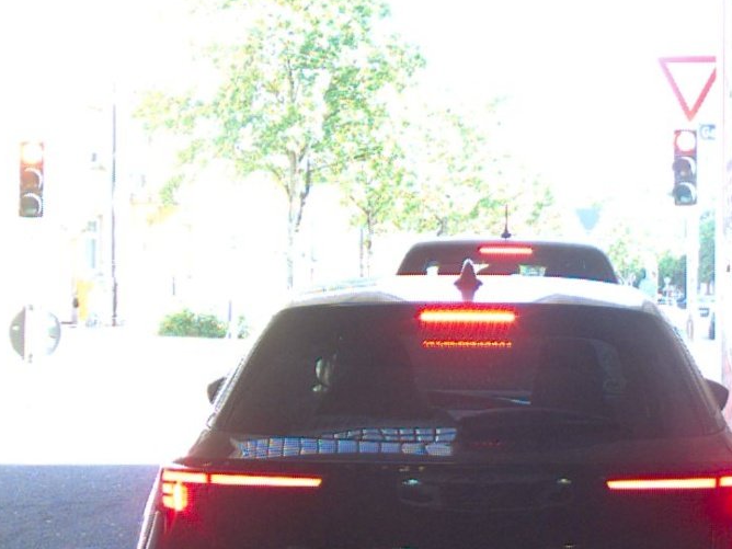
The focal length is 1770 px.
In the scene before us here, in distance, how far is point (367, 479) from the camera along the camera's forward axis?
4.27 meters

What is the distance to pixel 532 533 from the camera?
4275 mm

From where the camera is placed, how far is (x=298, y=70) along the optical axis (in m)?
54.7

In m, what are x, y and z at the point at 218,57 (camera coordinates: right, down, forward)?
(-4.92, -6.98, 60.64)

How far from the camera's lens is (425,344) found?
4900 millimetres

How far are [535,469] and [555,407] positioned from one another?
22cm

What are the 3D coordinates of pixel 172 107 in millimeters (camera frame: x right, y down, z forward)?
(-6085, -5031, 57060)

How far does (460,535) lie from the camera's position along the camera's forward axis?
4340mm

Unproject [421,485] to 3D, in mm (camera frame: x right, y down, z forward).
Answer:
(136, 491, 4311)

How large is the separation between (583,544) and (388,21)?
5214cm

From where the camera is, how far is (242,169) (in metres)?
61.5

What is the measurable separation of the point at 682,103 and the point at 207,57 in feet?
139

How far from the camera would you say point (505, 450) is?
170 inches

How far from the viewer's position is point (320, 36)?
55.8m

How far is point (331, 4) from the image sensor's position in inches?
2177
